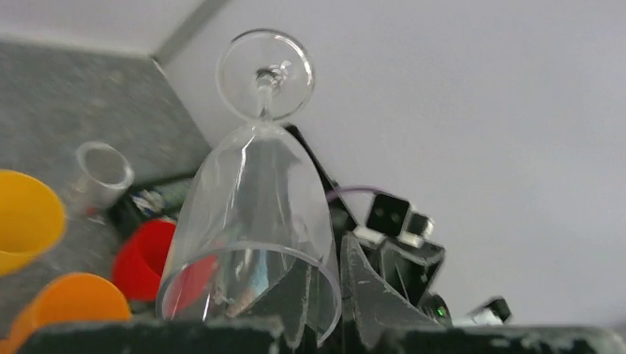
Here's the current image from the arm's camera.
camera-to-spot at 266,296 distance (millimetres): 90
camera-to-spot at 405,134 distance (millimetres): 812
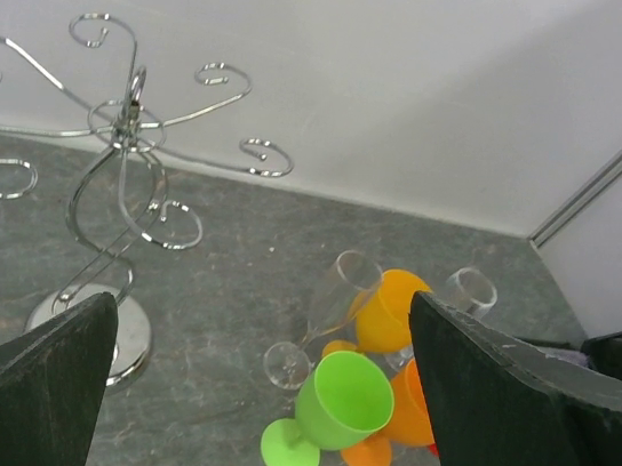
camera-to-spot at 477,458 distance (millimetres): 104
camera-to-spot at 181,379 distance (millimetres): 579
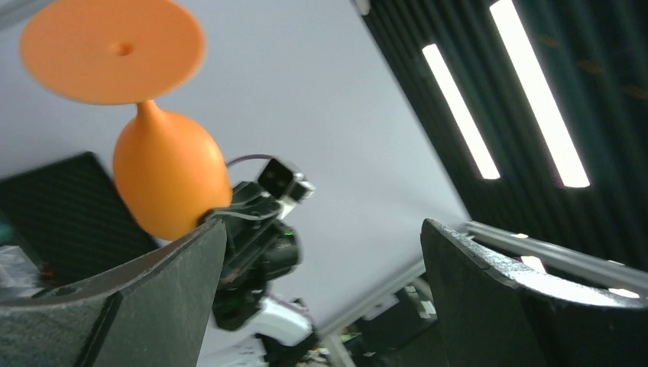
camera-to-spot at 497,211 distance (millimetres): 2765
camera-to-spot at 523,312 distance (millimetres): 72
